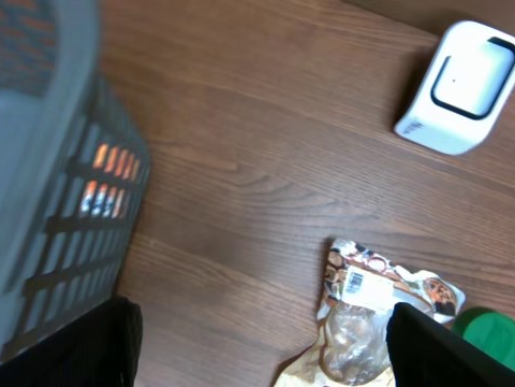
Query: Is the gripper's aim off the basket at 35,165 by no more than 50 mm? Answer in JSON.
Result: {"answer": false}
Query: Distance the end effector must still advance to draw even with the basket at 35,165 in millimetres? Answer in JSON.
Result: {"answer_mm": 70}
